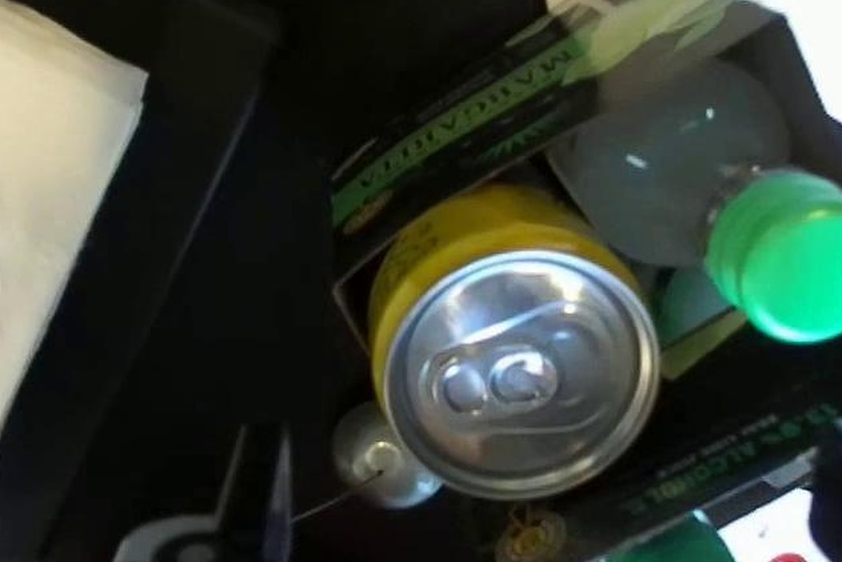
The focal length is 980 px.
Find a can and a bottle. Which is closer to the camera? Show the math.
Can: at (515, 353), depth ≈ 19.2 cm
Bottle: at (681, 182), depth ≈ 22.4 cm
Comparison: 19.2 < 22.4
Closer: can
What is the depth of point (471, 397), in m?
0.197
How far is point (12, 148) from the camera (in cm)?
22.3
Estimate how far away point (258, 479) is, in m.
0.135
